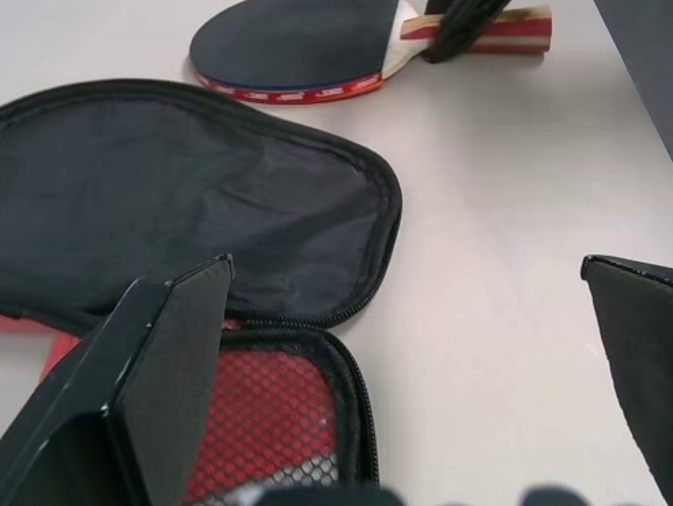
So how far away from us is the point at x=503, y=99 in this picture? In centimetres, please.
Approximately 31.2 centimeters.

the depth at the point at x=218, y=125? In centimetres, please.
Approximately 31.8 centimeters.

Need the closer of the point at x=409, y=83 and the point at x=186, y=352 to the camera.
The point at x=186, y=352.

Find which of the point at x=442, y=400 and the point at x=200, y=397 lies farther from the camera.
The point at x=442, y=400.

